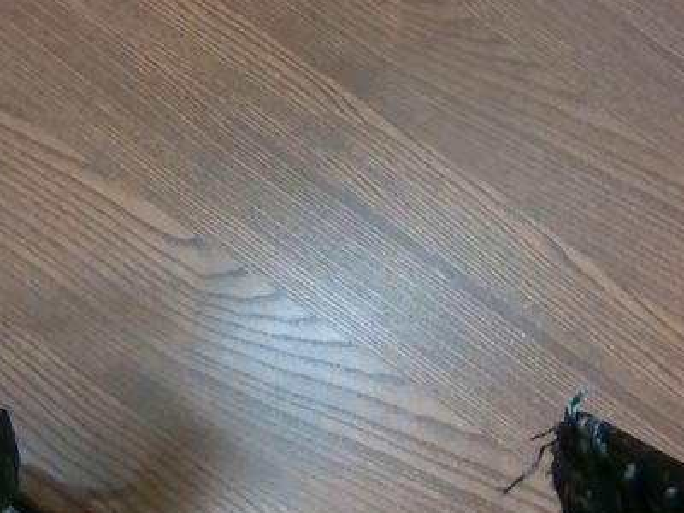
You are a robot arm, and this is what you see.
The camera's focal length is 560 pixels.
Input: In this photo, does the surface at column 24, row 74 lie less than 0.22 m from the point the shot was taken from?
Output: no
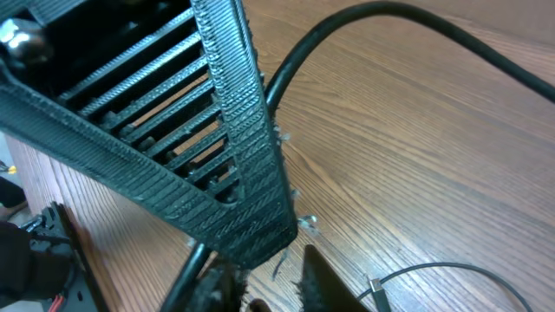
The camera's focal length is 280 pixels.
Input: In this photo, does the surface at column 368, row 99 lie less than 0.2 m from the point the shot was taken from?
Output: no
